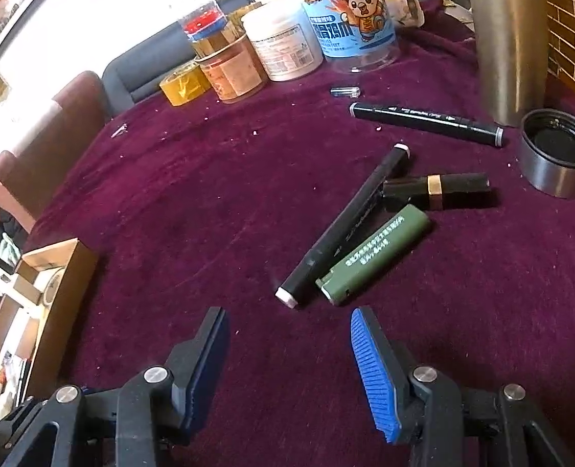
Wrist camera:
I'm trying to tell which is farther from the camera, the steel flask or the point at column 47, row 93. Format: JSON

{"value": "point at column 47, row 93"}

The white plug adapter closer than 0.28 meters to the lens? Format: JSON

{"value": null}

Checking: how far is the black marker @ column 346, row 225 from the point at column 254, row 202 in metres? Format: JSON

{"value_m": 0.099}

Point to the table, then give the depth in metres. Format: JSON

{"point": [220, 195], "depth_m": 0.297}

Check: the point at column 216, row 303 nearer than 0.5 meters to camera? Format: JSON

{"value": true}

